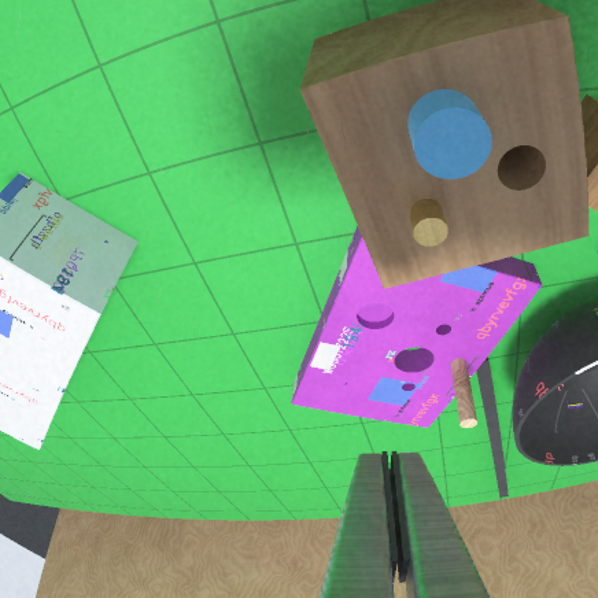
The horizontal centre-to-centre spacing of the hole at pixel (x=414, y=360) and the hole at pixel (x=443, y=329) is 3 cm.
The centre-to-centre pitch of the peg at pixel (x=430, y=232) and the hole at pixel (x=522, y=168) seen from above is 3 cm.
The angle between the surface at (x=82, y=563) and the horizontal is 90 degrees.
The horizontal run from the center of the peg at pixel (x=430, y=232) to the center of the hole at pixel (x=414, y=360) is 12 cm.
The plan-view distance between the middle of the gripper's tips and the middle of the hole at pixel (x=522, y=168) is 5 cm.
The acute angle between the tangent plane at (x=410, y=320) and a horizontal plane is 0 degrees.
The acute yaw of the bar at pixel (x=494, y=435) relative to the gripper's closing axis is 70 degrees.
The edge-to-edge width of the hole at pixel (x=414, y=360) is 2 cm.
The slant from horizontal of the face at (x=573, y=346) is 78 degrees.
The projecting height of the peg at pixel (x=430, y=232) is 1 cm.
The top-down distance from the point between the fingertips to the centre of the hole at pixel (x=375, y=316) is 7 cm.
